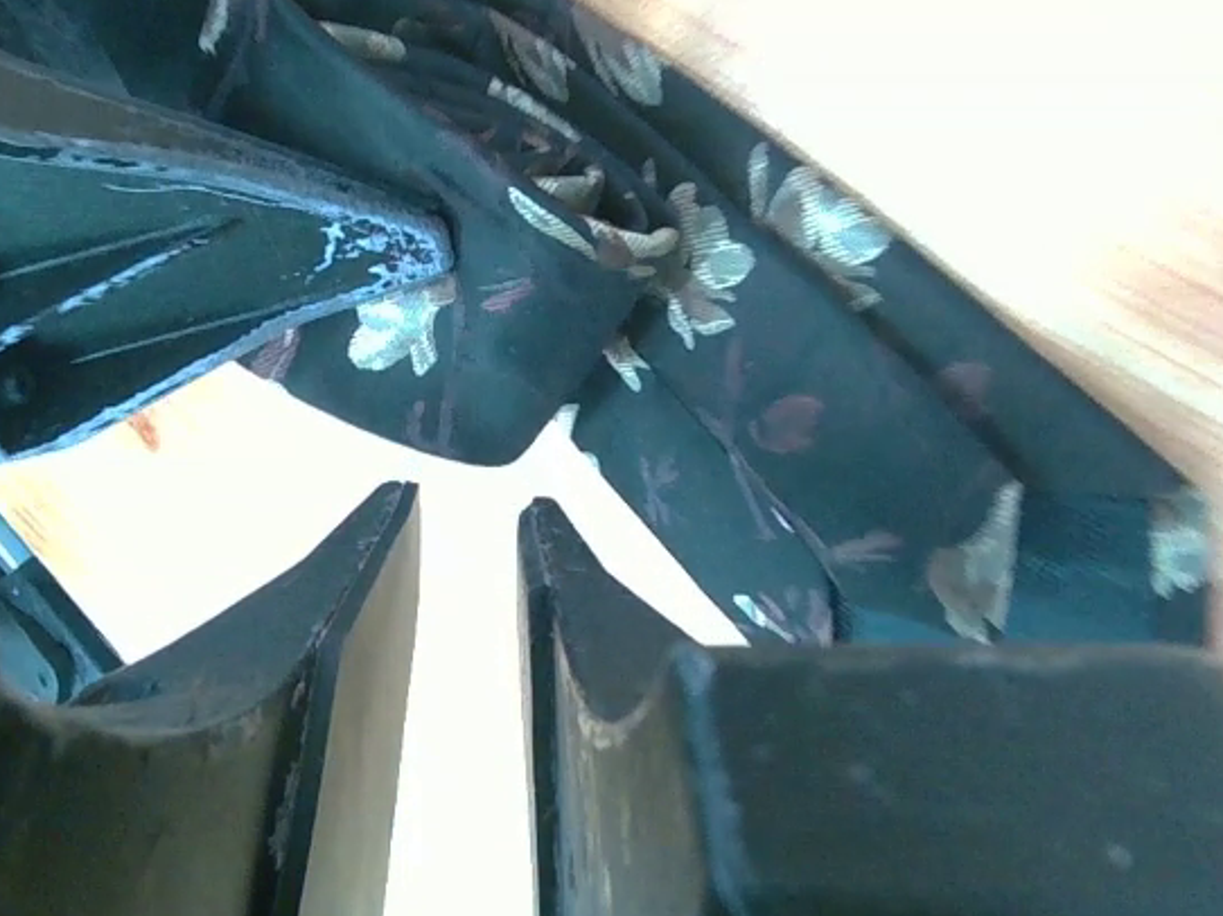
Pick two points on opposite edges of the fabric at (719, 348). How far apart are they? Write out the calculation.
Actual size ≈ 16.8 cm
Endpoints: (205, 75), (1201, 605)
Size in the image = √((1201 − 205)² + (605 − 75)²) = 1128 px
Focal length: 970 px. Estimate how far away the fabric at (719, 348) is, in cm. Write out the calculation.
Distance from the camera = focal length × actual size / size in the image = 970 × 16.8 / 1128 = 14.4 cm
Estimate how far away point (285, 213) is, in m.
0.146
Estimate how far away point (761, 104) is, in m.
0.162
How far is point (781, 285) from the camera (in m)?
0.160
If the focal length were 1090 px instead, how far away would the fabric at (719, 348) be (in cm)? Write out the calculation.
Distance from the camera = focal length × actual size / size in the image = 1090 × 16.8 / 1128 = 16.2 cm
